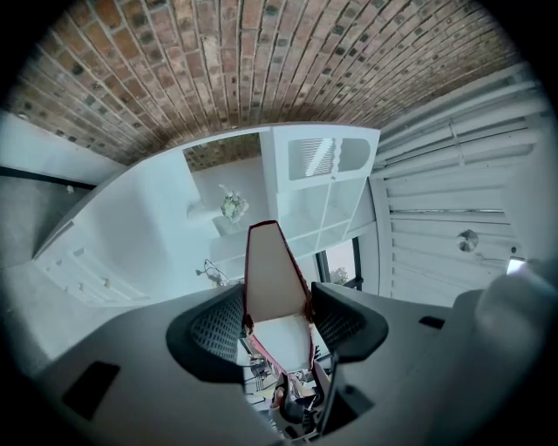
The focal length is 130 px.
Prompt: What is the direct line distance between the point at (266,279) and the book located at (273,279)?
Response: 0.006 metres

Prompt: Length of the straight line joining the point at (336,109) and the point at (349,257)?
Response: 2.167 metres

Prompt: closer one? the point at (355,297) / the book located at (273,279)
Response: the point at (355,297)

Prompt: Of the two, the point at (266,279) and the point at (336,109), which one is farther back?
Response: the point at (336,109)

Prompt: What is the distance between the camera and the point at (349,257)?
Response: 2.111 metres

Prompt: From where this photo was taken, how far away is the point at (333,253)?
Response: 2.037 metres

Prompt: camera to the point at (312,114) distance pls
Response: 0.735 metres

